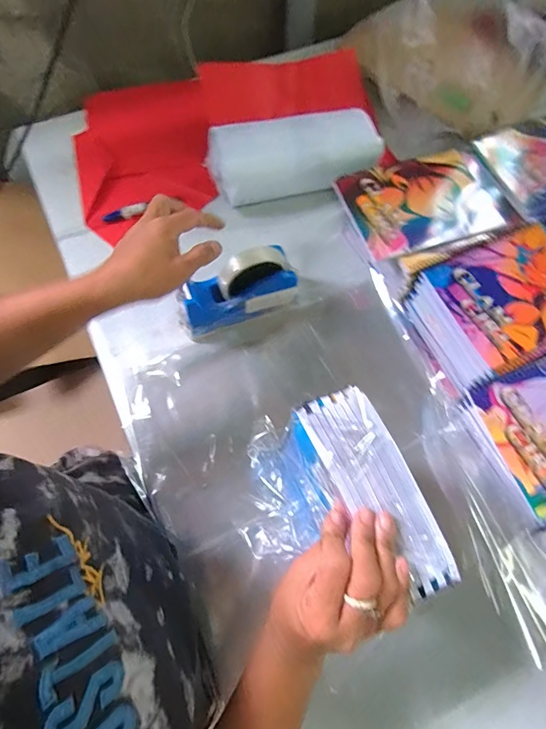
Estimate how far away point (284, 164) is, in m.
0.562
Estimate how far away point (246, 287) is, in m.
0.483
